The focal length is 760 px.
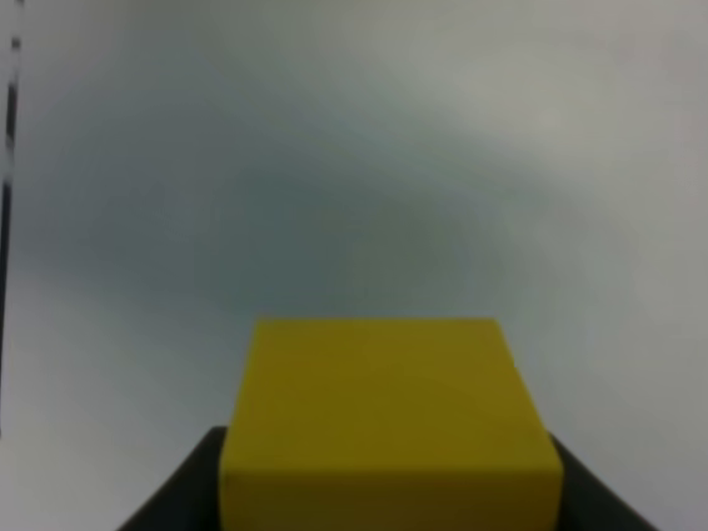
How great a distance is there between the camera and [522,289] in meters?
0.20

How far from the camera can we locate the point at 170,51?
6.85 inches

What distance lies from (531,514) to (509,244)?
4.26 inches

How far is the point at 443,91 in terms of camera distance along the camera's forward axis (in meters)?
0.18

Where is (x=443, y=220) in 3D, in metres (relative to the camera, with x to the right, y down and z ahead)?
(0.022, -0.011, 0.189)

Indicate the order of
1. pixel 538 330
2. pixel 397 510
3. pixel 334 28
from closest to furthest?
pixel 397 510 < pixel 334 28 < pixel 538 330

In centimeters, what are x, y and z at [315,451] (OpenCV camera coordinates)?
(-0.5, 2.2, 9.1)

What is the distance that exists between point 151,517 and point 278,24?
0.12 metres

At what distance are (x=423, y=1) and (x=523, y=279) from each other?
0.07 metres

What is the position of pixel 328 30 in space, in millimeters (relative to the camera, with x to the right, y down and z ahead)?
(-6, -54, 174)

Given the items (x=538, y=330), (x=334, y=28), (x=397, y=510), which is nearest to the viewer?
(x=397, y=510)

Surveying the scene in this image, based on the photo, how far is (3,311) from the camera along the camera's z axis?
191 millimetres

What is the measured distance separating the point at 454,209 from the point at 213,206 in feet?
0.20

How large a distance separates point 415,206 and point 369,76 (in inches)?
1.31

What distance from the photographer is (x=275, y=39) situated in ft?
0.57

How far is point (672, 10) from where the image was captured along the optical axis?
0.18 meters

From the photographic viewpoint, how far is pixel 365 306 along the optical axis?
0.20m

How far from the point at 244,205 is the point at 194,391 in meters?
0.05

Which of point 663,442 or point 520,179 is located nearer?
point 520,179

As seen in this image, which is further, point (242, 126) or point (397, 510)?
point (242, 126)

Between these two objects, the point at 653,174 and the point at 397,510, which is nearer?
the point at 397,510

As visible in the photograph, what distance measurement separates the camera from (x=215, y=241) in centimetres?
18.8

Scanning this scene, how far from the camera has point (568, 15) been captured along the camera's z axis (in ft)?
0.58
